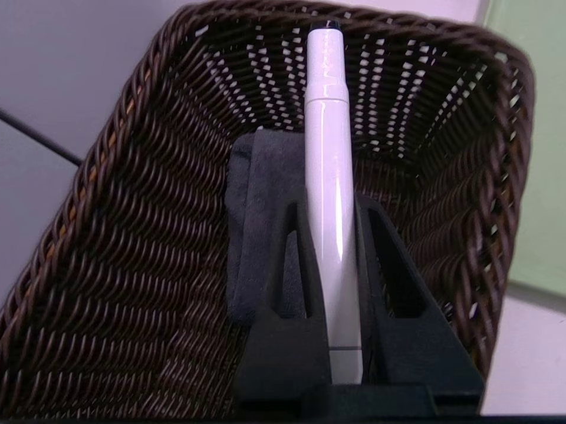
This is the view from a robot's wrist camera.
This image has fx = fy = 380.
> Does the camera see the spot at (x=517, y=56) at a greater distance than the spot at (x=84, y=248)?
no
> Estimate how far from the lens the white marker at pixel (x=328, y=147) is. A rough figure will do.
around 7 inches
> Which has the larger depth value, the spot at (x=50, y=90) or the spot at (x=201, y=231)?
the spot at (x=201, y=231)
